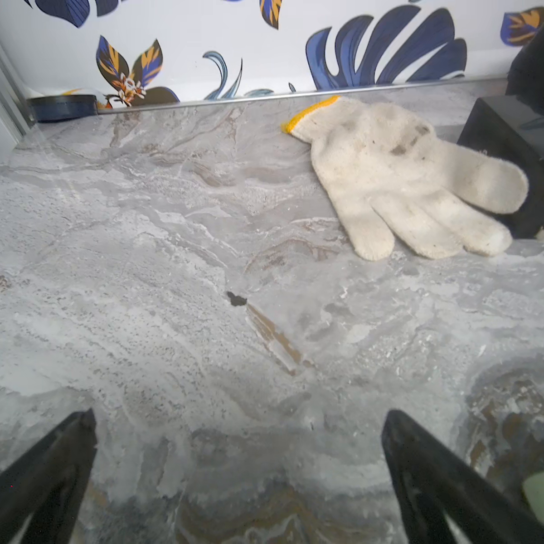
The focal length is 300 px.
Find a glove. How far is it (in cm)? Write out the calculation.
Location: (403, 189)
Opposite edges: (299, 139), (507, 246)
Size in pixels = sqrt((507 - 299)**2 + (246 - 139)**2) = 234 px
Real size ~ 18.6 cm
Depth = focal length * real size / size in pixels = 300 * 18.6 / 234 = 23.8 cm
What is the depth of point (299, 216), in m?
0.235
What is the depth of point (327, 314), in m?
0.181
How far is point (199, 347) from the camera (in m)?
0.176
